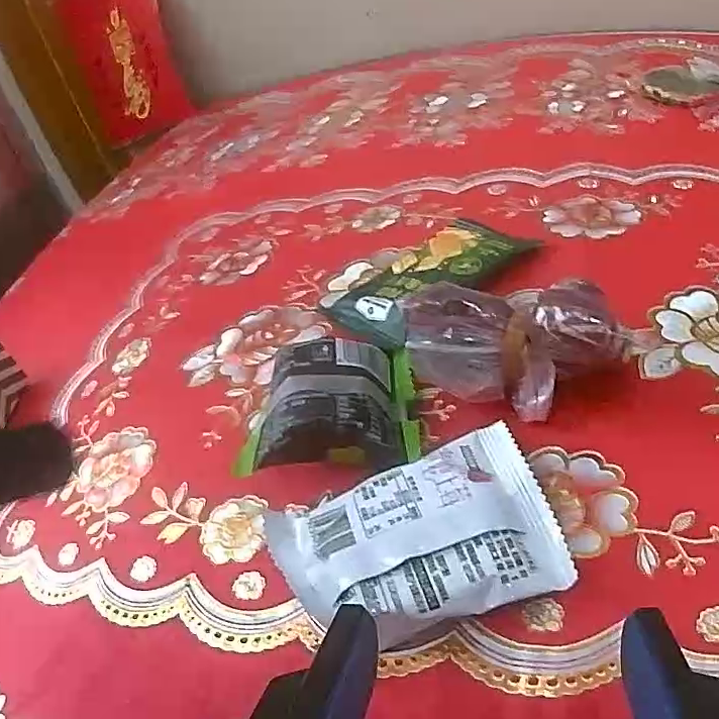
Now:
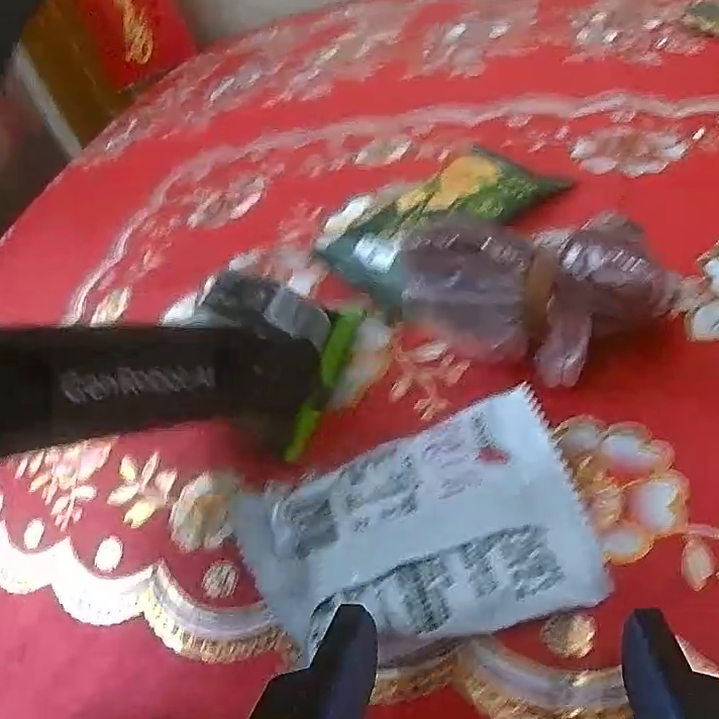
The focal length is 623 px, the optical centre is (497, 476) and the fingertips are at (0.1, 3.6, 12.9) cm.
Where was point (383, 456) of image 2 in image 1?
[389, 478]
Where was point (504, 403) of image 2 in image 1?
[487, 434]
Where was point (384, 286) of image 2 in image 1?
[383, 339]
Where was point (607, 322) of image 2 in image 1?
[570, 367]
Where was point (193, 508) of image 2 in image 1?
[221, 528]
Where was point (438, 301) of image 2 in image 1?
[432, 352]
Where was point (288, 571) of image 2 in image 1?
[313, 571]
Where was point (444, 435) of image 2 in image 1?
[439, 460]
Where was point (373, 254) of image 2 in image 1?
[372, 312]
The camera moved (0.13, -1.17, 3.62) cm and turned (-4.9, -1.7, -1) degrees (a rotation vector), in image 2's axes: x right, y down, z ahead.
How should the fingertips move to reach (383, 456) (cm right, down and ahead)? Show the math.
In image 1: (389, 478)
Lens distortion: small
Without the rotation = (389, 478) rotated by (4.9, 1.7, 1) degrees = (408, 423)
Parallax in y = 423 − 456 = -33 px
Pixels from centre = 423 − 476 = -53 px
Depth = (focal length × move down − pixels from centre × move ahead) ÷ parallax = (623 × (-1.17) − (-53) × 3.62) ÷ (-33) = (-728.91 − (-191.86)) ÷ (-33) = -537.05 ÷ (-33) = 16.3 cm
Right of the camera = (x − centre x) × depth ÷ focal length = (383 − 497) × 16.3 ÷ 623 = -3.0 cm
Down from the camera = (y − centre y) × depth ÷ focal length = (456 − 476) × 16.3 ÷ 623 = -0.5 cm
From the fingertips = (right, down, depth) − fingertips = (-3.0, -0.5, 16.3) − (0.1, 3.6, 12.9) = (-3.1, -4.1, 3.4) cm
Would closing now pinch that exact spot? no
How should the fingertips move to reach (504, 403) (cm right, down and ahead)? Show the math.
In image 1: (487, 434)
Lens distortion: small
Without the rotation = (487, 434) rotated by (4.9, 1.7, 1) degrees = (507, 380)
Parallax in y = 380 − 403 = -23 px
Pixels from centre = 380 − 476 = -96 px
Depth = (focal length × move down − pixels from centre × move ahead) ÷ parallax = (623 × (-1.17) − (-96) × 3.62) ÷ (-23) = (-728.91 − (-347.52)) ÷ (-23) = -381.39 ÷ (-23) = 16.6 cm
Right of the camera = (x − centre x) × depth ÷ focal length = (504 − 497) × 16.6 ÷ 623 = 0.2 cm
Down from the camera = (y − centre y) × depth ÷ focal length = (403 − 476) × 16.6 ÷ 623 = -1.9 cm
From the fingertips = (right, down, depth) − fingertips = (0.2, -1.9, 16.6) − (0.1, 3.6, 12.9) = (0.1, -5.5, 3.7) cm
Would closing now pinch that exact spot? no
